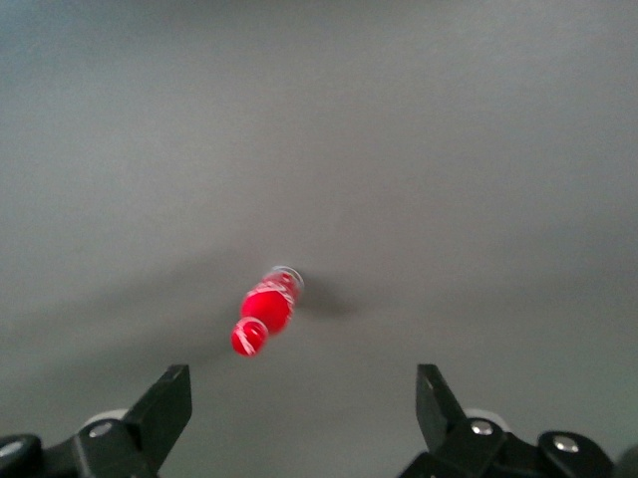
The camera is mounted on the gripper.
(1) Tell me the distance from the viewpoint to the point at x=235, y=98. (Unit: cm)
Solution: About 47.0 cm.
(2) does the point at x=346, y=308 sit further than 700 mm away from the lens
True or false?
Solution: false
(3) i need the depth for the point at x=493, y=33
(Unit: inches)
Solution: The point at x=493, y=33 sits about 17.5 in away.
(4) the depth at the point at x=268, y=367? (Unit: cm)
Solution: It's 51.8 cm away.
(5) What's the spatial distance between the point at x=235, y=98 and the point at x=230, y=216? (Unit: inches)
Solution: About 5.8 in, straight-line.
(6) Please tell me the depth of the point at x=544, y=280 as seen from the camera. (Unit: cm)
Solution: 48.2 cm or so.
